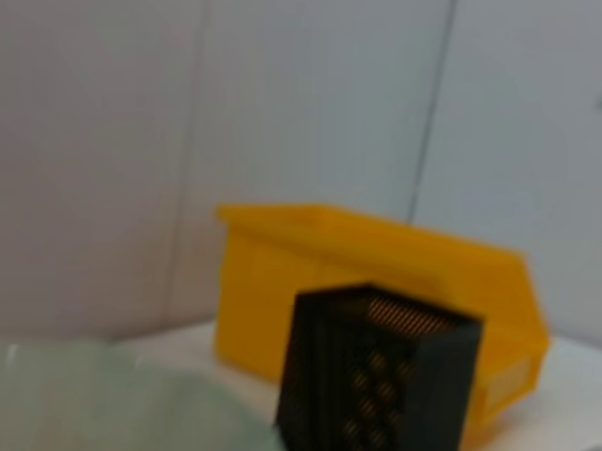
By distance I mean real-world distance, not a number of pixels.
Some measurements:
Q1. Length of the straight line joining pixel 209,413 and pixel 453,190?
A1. roughly 59.0 cm

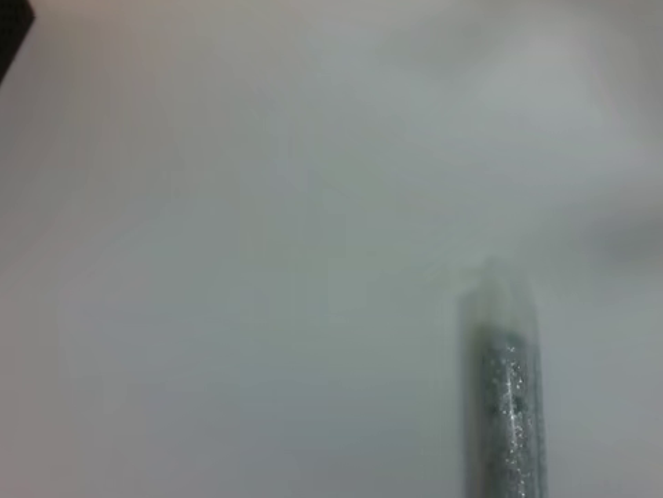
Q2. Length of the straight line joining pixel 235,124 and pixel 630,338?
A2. roughly 10.9 cm

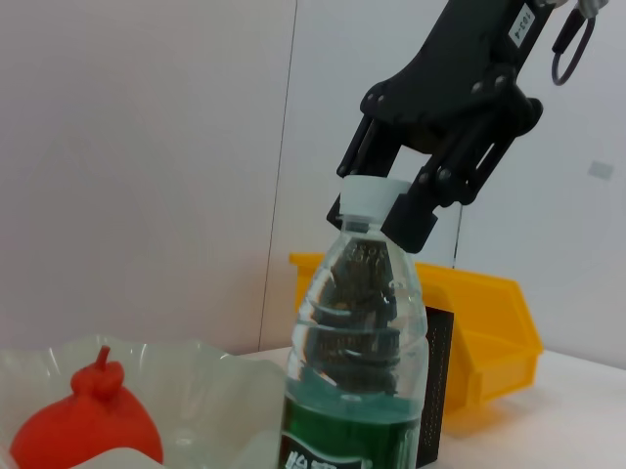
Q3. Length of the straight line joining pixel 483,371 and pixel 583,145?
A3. roughly 48.4 cm

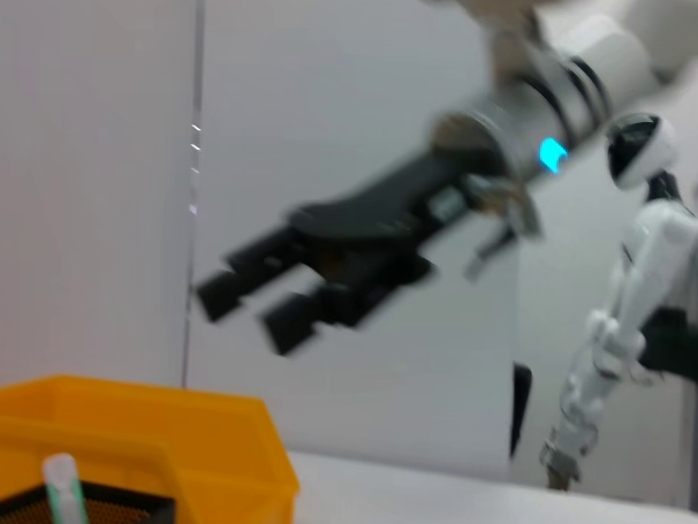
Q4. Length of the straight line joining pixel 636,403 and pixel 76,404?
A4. roughly 207.7 cm

